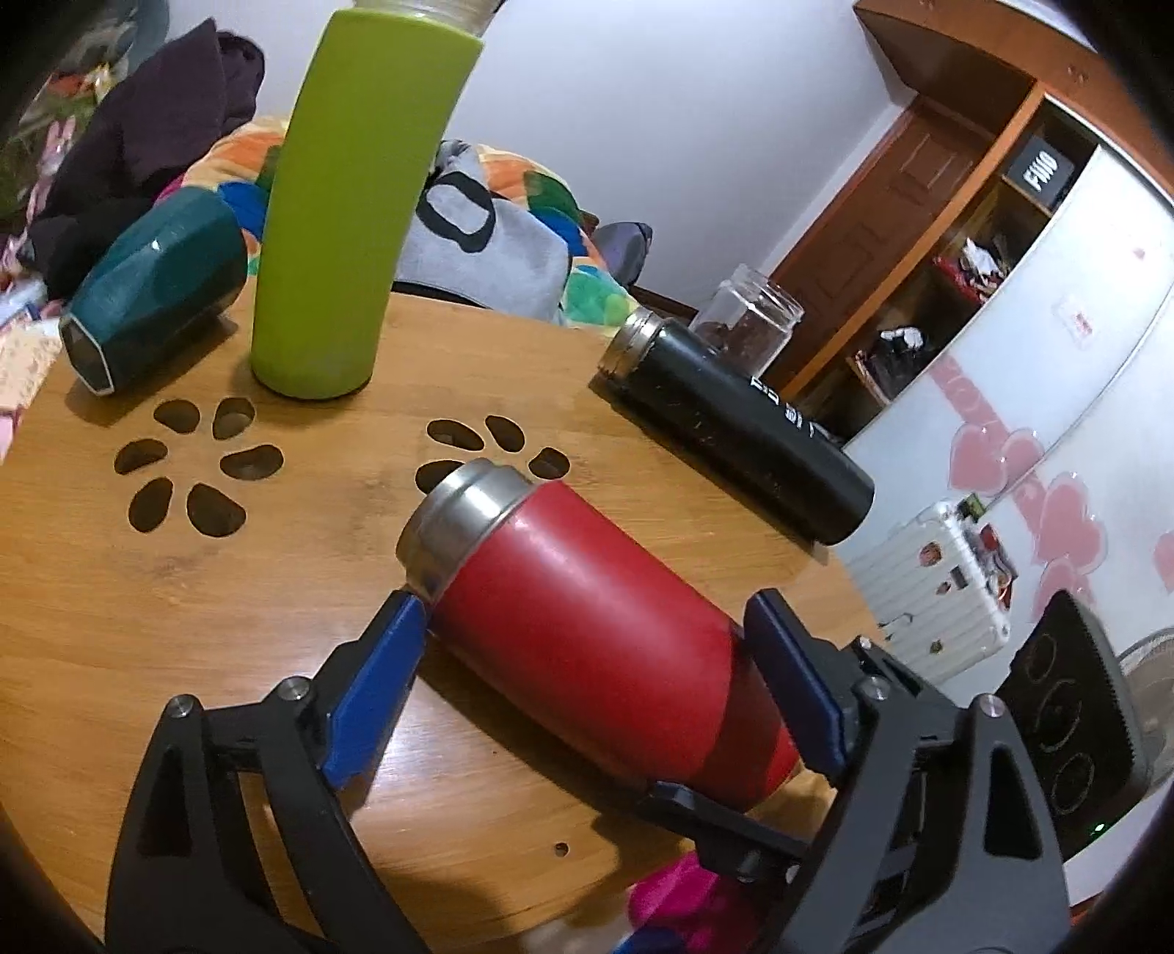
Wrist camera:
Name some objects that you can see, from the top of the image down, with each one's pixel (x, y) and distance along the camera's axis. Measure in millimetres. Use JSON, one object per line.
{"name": "wooden cabinet", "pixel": [847, 254], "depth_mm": 1830}
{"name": "clear glass jar", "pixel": [750, 320], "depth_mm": 290}
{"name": "black bottle", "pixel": [676, 384], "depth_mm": 266}
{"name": "white plastic basket", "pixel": [927, 588], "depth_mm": 721}

